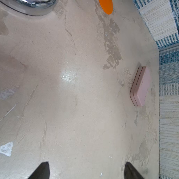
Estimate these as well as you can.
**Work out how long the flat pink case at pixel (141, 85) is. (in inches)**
6.4 in

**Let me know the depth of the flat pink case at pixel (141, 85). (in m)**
0.427 m

